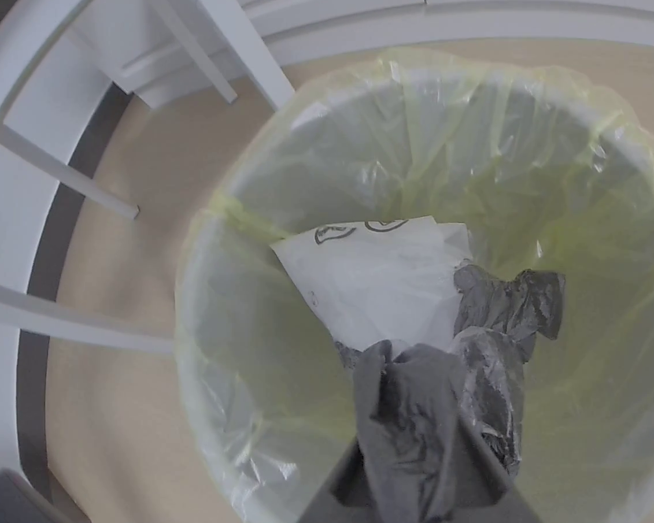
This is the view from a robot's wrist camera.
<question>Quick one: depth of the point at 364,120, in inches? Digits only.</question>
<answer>5.7</answer>
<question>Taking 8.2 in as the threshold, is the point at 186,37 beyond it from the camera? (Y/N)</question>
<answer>Y</answer>
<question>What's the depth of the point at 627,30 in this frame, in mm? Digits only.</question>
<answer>248</answer>
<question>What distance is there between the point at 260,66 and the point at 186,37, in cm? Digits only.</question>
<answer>37.0</answer>
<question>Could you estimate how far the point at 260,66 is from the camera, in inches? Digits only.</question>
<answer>9.8</answer>
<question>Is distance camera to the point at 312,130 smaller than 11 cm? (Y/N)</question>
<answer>N</answer>
